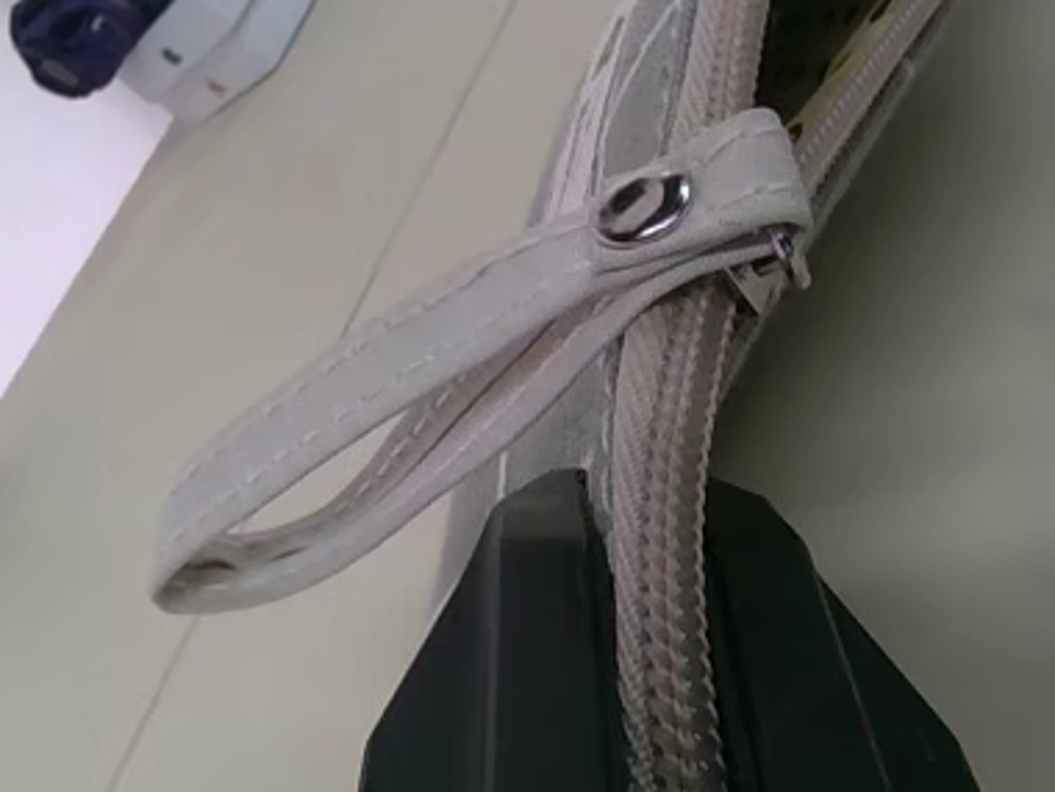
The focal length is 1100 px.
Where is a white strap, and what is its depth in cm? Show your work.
Pixel: (476, 351)
Edge pixels: (419, 294), (521, 433)
Size in pixels = √((521 - 419)² + (433 - 294)²) = 172 px
Real size ≈ 1.4 cm
Depth = focal length × real size / size in pixels = 1100 × 1.4 / 172 = 9.0 cm
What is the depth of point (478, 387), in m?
0.094
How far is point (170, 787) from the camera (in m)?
0.262
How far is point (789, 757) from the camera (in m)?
0.060
